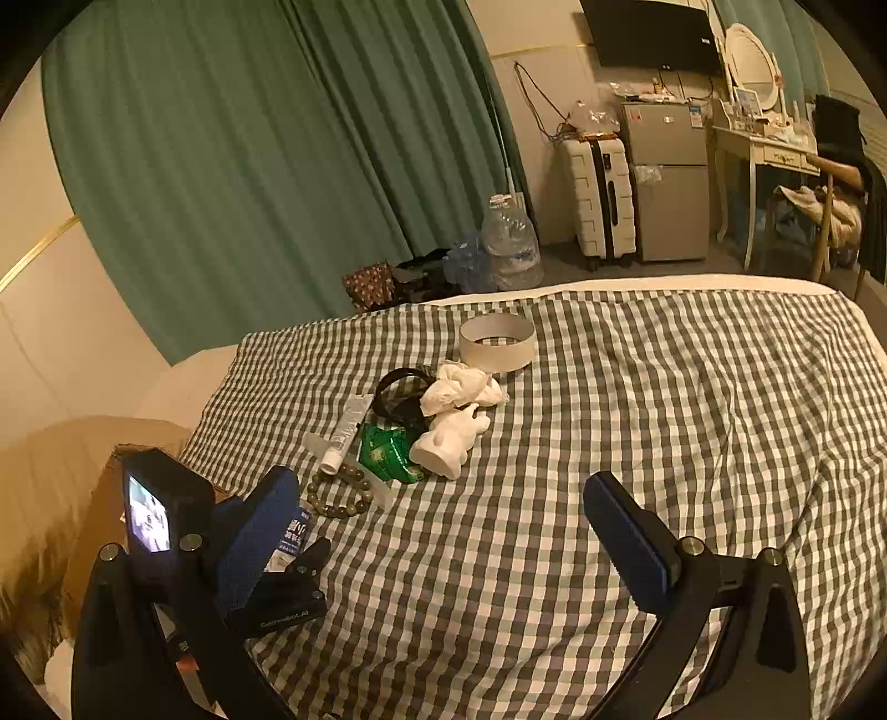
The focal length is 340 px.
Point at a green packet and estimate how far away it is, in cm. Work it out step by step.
Pixel: (383, 448)
Edges: (391, 479), (397, 427)
Span in pixels = sqrt((397 - 391)**2 + (479 - 427)**2) = 52 px
Physical span ~ 5.0 cm
Distance = focal length * physical span / span in pixels = 340 * 5.0 / 52 = 32.7 cm
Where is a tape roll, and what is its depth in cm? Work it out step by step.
Pixel: (494, 358)
Edges: (459, 343), (536, 343)
Span in pixels = 536 - 459 = 77 px
Physical span ~ 7.5 cm
Distance = focal length * physical span / span in pixels = 340 * 7.5 / 77 = 33.1 cm
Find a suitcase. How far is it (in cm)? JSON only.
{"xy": [599, 166], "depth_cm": 113.4}
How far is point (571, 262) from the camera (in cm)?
158.8
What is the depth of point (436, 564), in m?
0.235
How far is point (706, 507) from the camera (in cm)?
18.4
